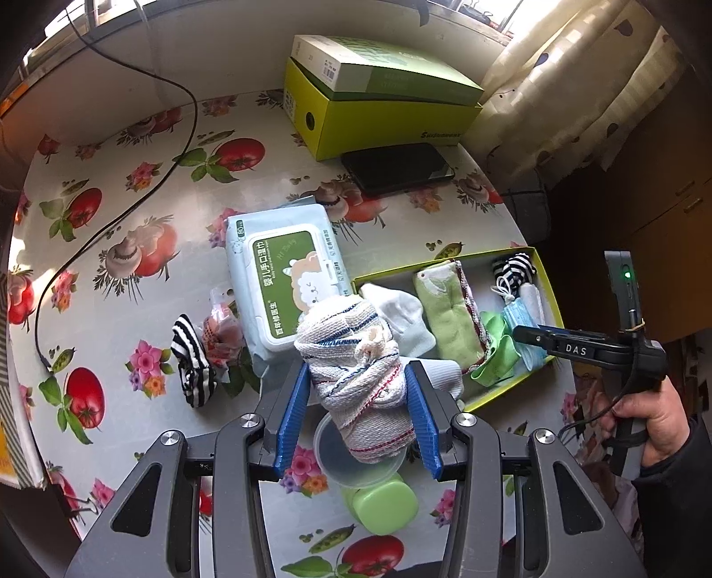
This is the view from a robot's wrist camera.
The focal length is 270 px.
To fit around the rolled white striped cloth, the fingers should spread 4 cm.
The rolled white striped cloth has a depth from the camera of 11 cm.
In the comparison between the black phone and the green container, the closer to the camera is the green container.
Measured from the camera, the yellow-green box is 32 cm away.
